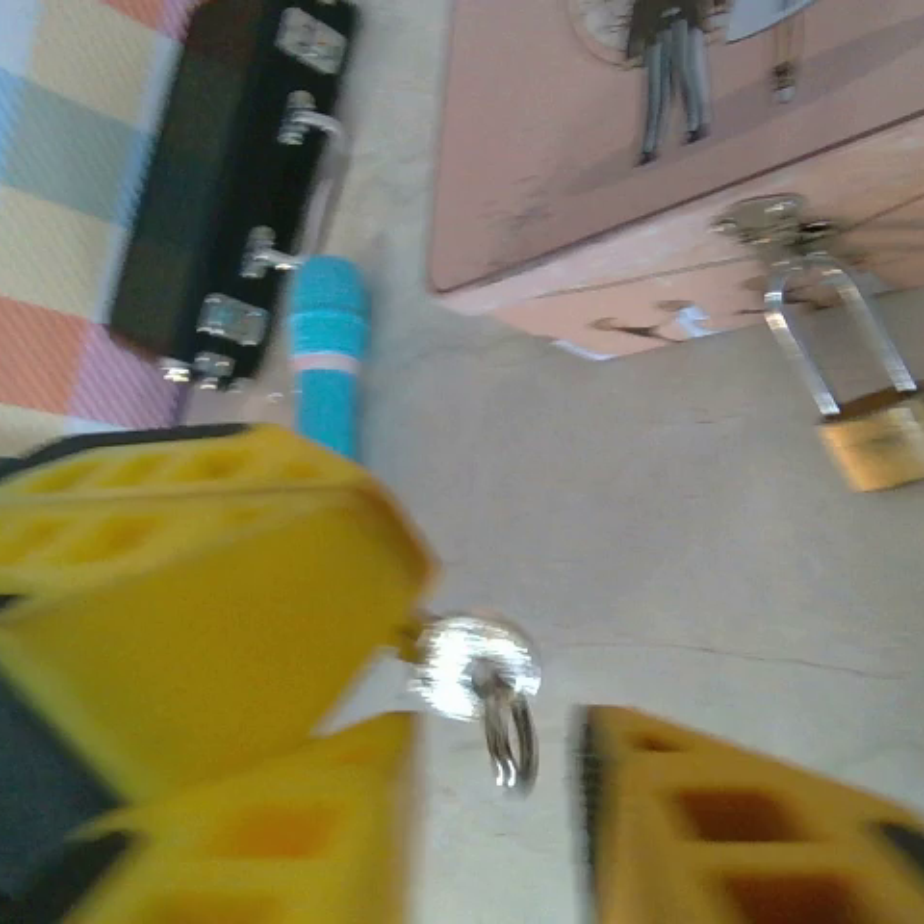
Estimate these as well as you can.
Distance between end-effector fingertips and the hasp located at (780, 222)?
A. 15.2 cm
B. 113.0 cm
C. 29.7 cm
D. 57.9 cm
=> A
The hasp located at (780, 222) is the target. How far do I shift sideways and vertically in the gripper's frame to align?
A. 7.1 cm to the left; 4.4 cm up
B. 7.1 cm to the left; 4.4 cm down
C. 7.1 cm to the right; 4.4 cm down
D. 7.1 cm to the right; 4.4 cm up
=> D
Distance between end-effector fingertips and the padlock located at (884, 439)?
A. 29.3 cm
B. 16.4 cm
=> B
